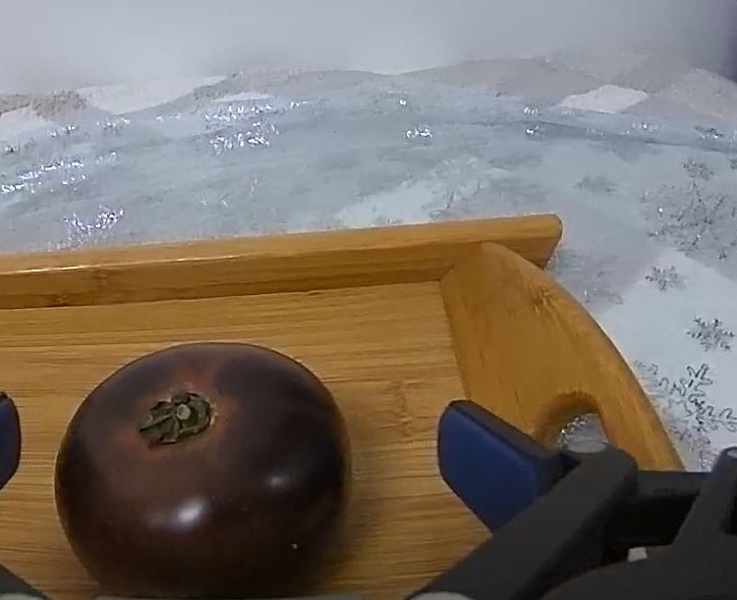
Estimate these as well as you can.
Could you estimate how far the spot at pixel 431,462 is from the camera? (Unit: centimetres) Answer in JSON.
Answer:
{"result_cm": 19.5}
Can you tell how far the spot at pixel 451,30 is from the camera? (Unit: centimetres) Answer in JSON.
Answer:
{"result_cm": 52.6}
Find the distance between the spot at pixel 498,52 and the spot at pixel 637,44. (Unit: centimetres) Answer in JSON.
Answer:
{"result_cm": 12.3}
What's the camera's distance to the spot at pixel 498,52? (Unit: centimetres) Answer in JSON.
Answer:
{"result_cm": 54.0}
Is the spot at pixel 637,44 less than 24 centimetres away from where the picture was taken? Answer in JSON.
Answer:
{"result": false}
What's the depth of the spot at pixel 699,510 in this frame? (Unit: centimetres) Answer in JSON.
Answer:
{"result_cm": 8.0}
